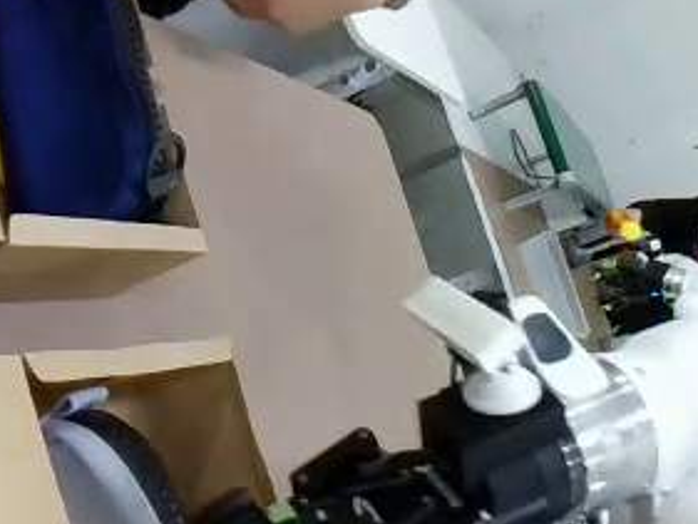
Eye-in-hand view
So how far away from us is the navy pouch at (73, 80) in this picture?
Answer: 53.9 cm
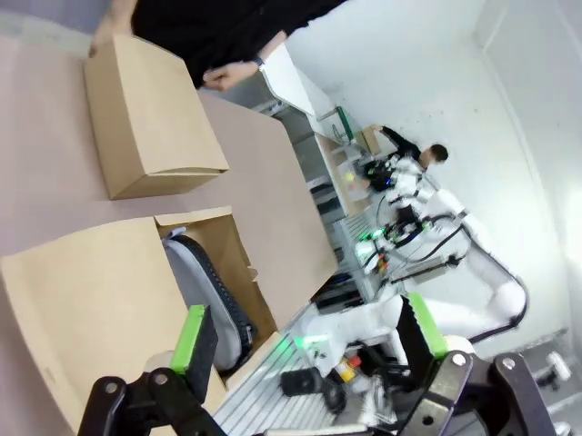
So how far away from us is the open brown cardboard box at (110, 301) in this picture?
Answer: 29.8 cm
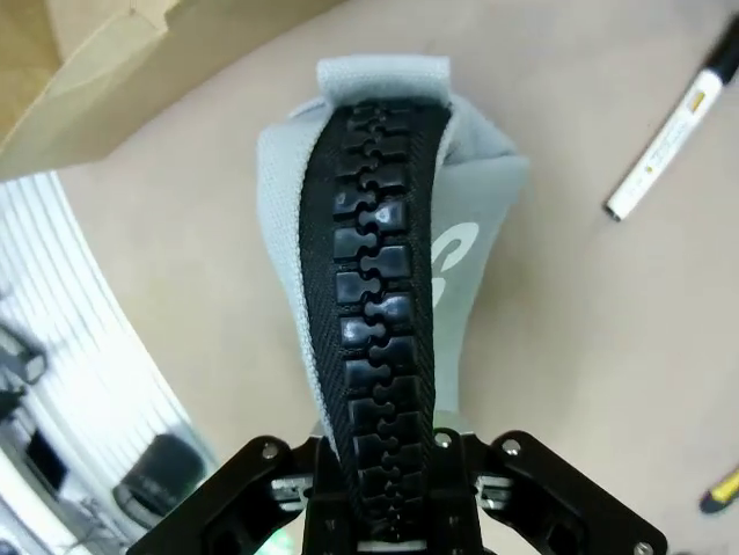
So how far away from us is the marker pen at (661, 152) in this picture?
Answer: 14.8 cm
